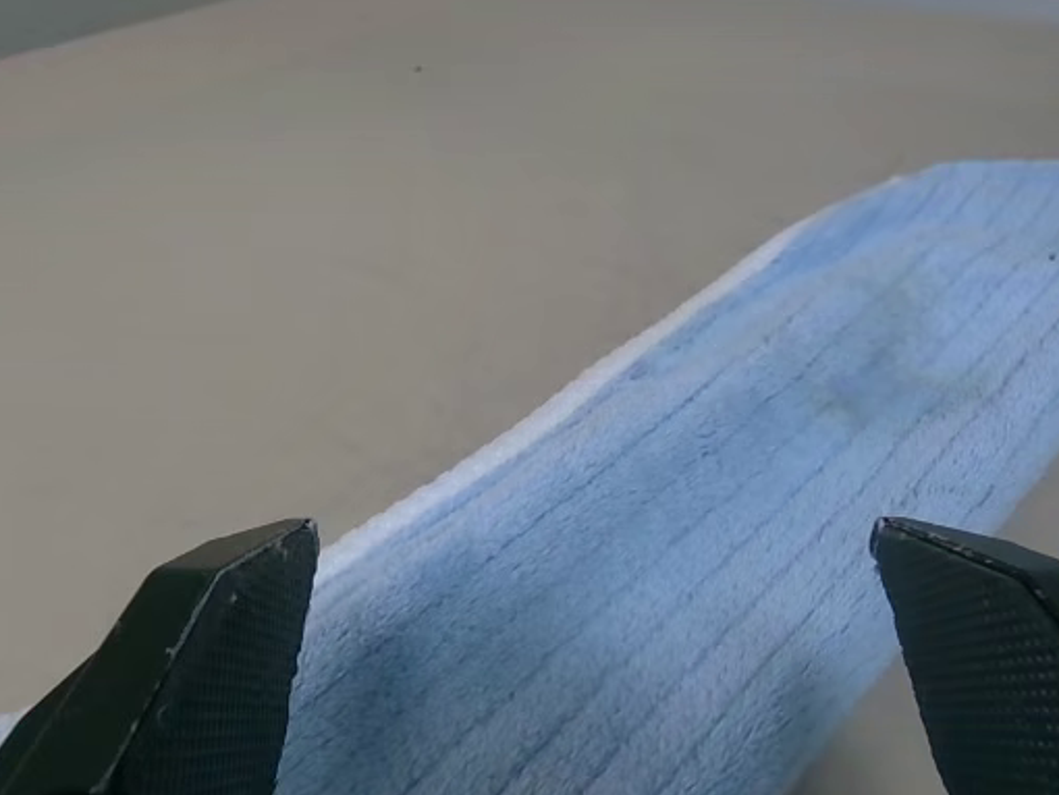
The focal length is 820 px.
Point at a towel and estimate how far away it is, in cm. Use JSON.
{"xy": [580, 661], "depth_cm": 13.3}
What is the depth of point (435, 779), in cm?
11.8
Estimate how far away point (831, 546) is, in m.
0.15
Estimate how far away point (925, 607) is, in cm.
9.3
